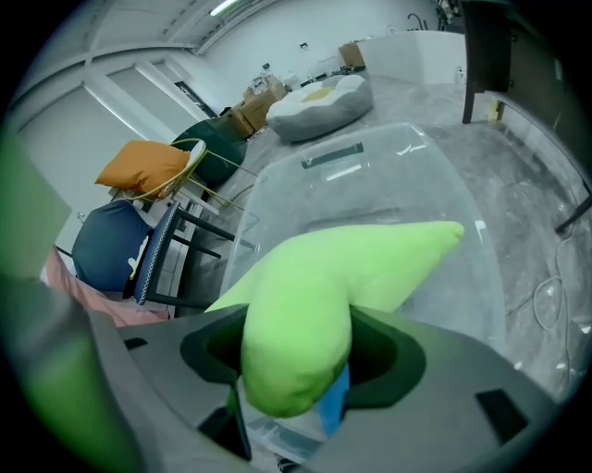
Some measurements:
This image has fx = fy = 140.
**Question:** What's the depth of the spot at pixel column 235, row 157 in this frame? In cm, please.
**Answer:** I'd estimate 133.7 centimetres.

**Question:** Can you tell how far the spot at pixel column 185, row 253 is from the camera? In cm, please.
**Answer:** Looks like 81.6 centimetres.

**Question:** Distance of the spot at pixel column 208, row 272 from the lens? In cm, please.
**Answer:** Around 84.5 centimetres.

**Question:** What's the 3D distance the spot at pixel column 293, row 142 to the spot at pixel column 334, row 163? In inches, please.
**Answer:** Roughly 35.7 inches in a straight line.

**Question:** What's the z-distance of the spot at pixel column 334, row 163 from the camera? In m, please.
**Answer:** The depth is 0.342 metres.

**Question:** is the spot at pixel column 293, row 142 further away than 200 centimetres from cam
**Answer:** No

